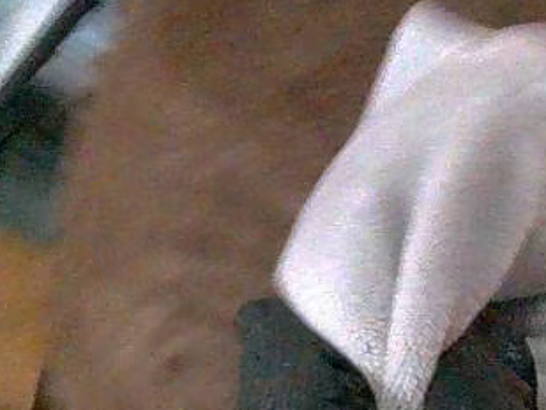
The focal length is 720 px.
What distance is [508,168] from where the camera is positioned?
86mm

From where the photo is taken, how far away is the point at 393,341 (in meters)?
0.067

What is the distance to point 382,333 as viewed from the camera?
68mm

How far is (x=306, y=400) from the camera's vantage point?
6.5 centimetres

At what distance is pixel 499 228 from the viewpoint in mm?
79

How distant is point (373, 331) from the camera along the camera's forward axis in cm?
6.8

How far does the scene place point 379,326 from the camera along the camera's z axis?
0.069 metres

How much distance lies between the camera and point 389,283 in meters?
0.071
